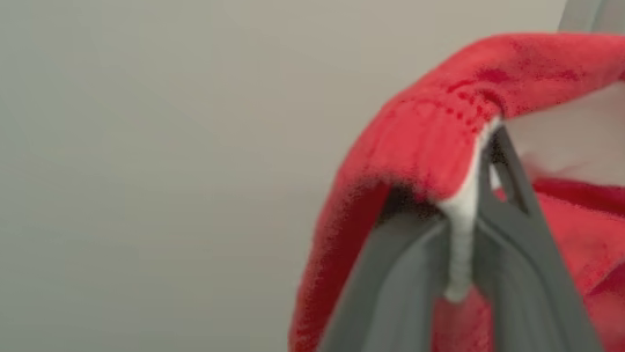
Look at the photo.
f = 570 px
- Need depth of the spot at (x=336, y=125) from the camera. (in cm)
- The spot at (x=336, y=125) sits about 34.5 cm away.
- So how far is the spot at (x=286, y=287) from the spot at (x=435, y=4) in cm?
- I get 21.1 cm.
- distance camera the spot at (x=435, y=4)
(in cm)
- 31.4 cm, roughly.
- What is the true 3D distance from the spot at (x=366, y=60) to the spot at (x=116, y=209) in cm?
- That's roughly 16.3 cm.
